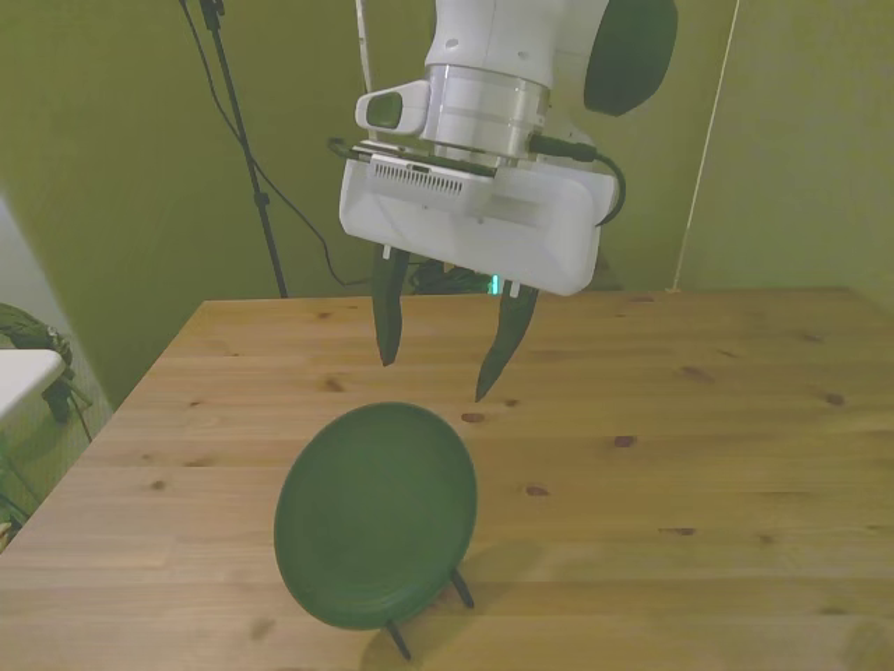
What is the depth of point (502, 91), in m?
0.333
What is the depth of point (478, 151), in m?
0.356
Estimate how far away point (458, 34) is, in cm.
33.2
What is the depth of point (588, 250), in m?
0.348
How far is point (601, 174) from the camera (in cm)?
34.4
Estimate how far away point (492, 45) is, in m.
0.326
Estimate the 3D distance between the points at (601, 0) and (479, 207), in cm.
17.3
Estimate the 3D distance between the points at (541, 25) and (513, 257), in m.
0.142
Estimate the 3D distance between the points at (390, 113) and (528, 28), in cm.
10.5
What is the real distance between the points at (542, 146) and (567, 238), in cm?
6.5
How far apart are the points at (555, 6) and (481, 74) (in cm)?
6.1
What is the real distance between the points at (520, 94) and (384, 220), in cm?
13.3
